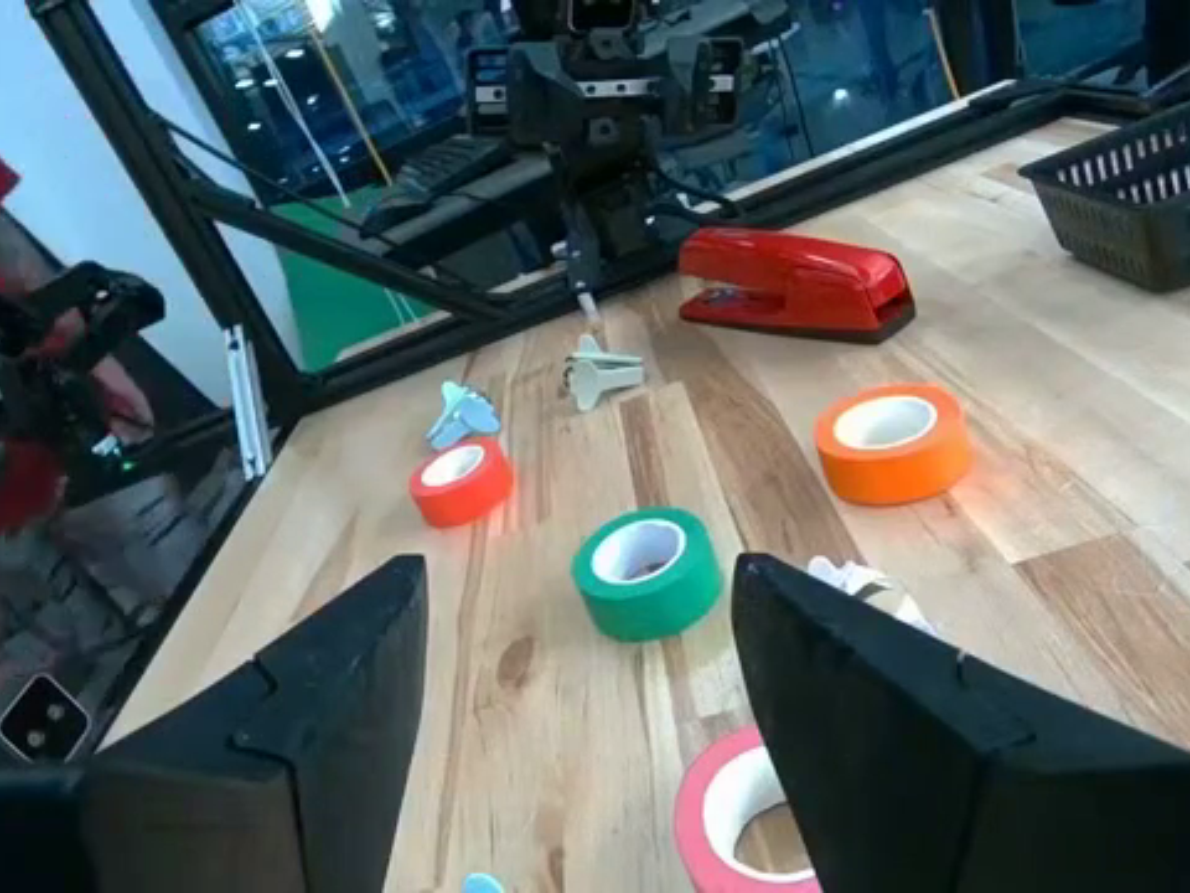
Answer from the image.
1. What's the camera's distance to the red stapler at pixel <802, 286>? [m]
0.497
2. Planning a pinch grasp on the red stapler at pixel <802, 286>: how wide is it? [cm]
6.0
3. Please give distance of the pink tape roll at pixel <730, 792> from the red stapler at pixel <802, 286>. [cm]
34.8
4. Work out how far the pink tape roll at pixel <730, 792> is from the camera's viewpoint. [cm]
23.9
